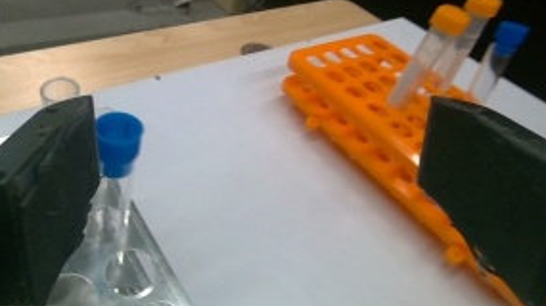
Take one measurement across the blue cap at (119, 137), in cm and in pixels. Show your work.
Actual size ≈ 1.9 cm
Edges: (119, 113), (119, 176)
Apparent size = 176 - 113 = 63 px
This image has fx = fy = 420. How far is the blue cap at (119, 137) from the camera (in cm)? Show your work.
Depth = focal length · actual size / apparent size = 420 · 1.9 / 63 = 12.7 cm
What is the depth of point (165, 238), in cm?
25.0
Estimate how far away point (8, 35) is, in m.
1.53
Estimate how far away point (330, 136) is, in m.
0.34
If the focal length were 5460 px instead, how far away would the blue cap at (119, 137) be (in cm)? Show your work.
Depth = focal length · actual size / apparent size = 5460 · 1.9 / 63 = 164.7 cm
